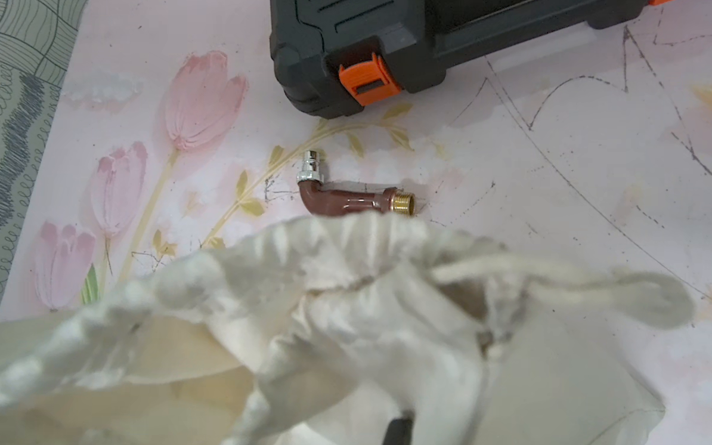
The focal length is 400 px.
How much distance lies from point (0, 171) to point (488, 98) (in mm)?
629

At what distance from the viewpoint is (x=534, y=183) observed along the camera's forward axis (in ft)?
0.954

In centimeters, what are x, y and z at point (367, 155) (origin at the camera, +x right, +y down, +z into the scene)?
(1.3, -5.7, 36.0)

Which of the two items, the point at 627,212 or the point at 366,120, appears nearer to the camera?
the point at 627,212

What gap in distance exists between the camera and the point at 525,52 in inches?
12.14

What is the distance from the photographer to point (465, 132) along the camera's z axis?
322 mm

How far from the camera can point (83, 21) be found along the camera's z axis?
0.587m

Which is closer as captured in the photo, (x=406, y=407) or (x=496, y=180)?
(x=406, y=407)

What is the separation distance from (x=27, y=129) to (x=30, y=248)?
0.166 meters

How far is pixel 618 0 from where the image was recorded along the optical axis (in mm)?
243

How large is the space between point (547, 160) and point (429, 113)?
10.6cm

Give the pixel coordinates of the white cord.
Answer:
(557, 277)

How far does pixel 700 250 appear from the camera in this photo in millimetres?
236

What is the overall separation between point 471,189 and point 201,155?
292 millimetres

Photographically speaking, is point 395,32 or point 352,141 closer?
point 395,32

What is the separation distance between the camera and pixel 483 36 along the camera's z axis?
0.277 meters

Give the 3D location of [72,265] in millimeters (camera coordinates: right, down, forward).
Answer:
(-318, 45, 511)

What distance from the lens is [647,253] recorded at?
250 mm
